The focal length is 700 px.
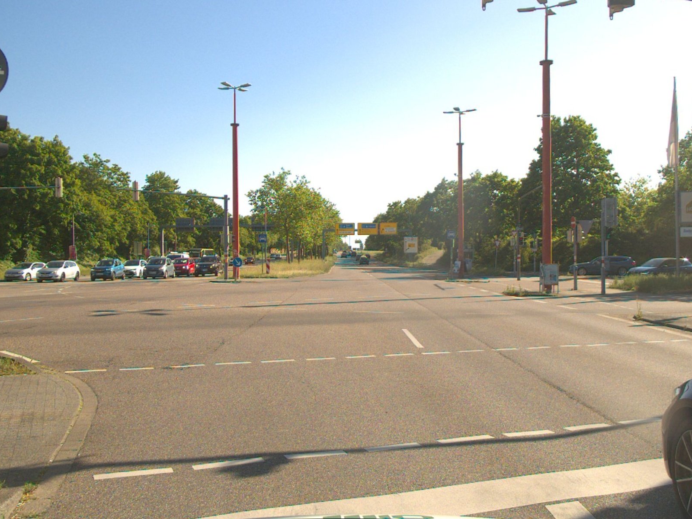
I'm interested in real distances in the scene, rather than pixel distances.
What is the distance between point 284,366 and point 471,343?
4226mm

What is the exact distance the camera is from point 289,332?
14476mm

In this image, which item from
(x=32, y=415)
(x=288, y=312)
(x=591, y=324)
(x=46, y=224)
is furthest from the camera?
(x=46, y=224)

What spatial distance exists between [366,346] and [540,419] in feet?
18.2

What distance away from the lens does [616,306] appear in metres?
22.3

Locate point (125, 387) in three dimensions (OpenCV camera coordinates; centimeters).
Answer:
(-271, 150, 859)

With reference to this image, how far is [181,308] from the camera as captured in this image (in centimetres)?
2075

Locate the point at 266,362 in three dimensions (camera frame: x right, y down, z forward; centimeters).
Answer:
(-121, 149, 1066)

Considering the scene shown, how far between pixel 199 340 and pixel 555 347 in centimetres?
650

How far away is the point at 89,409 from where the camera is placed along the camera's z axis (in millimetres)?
7287

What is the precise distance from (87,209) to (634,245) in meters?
56.6

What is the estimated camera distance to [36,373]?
9.38m

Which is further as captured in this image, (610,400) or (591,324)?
(591,324)

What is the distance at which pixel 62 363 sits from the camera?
10.5 meters

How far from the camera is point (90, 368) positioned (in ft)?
32.9

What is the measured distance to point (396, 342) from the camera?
12883 millimetres

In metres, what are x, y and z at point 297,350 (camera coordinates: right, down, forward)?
(-0.83, 1.46, 11.86)

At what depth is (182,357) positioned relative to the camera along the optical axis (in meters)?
11.1

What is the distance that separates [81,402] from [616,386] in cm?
635

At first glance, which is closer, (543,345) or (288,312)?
(543,345)

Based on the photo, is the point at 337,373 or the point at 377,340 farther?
the point at 377,340

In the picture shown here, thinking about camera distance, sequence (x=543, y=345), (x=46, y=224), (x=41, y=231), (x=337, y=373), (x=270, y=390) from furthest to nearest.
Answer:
(x=46, y=224) > (x=41, y=231) > (x=543, y=345) > (x=337, y=373) > (x=270, y=390)

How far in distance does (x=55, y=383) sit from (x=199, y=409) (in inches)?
98.8
